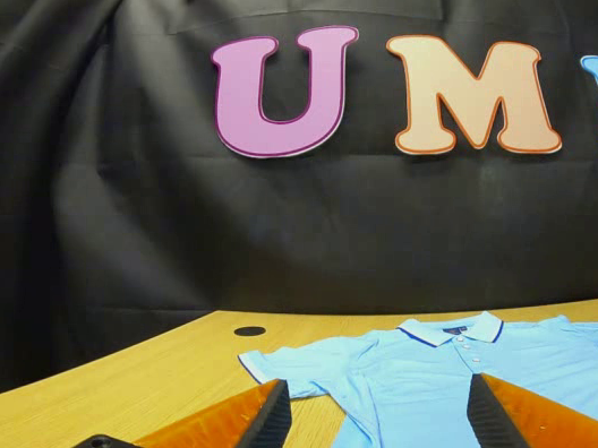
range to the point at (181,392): 33 centimetres
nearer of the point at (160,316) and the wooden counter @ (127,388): the wooden counter @ (127,388)
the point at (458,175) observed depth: 62 centimetres
